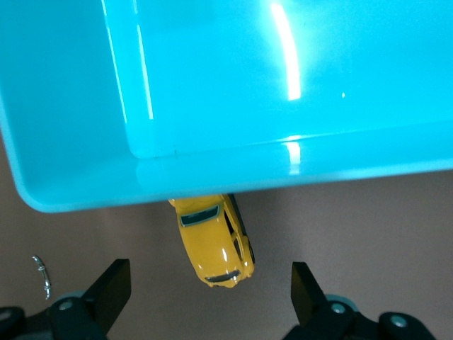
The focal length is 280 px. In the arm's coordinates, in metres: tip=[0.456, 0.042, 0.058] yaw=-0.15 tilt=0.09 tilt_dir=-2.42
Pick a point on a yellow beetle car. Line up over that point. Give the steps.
Yellow beetle car: pixel (214, 237)
Going straight down, the gripper lands at: (217, 251)
Offset right in the picture ≈ -0.002 m
Offset up in the picture ≈ 0.011 m
Picture right, in the arm's axes = (cos(yaw), sin(yaw)) = (cos(-0.15), sin(-0.15)) = (0.989, -0.149)
Picture up, in the arm's axes = (-sin(yaw), cos(yaw)) = (0.149, 0.989)
Move = offset right × picture right + offset up × picture up = -0.002 × (0.989, -0.149) + 0.011 × (0.149, 0.989) = (0.000, 0.011) m
Target = tip + move = (0.456, 0.042) + (0.000, 0.011) = (0.456, 0.053) m
Distance to move = √(0.000² + 0.011²) = 0.011 m
Lined up already (within 0.02 m)? 0.011 < 0.02, so yes
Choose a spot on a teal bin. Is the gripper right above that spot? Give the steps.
Teal bin: pixel (136, 100)
Going straight down, the gripper lands at: (217, 251)
Offset right in the picture ≈ -0.063 m
Offset up in the picture ≈ 0.111 m
Picture right, in the arm's axes = (cos(yaw), sin(yaw)) = (cos(-0.15), sin(-0.15)) = (0.989, -0.149)
Picture up, in the arm's axes = (-sin(yaw), cos(yaw)) = (0.149, 0.989)
Move = offset right × picture right + offset up × picture up = -0.063 × (0.989, -0.149) + 0.111 × (0.149, 0.989) = (-0.046, 0.119) m
Target = tip + move = (0.456, 0.042) + (-0.046, 0.119) = (0.410, 0.161) m
Distance to move = √((-0.046)² + 0.119²) = 0.128 m
Lined up (within 0.02 m)? 0.128 ≥ 0.02, so no
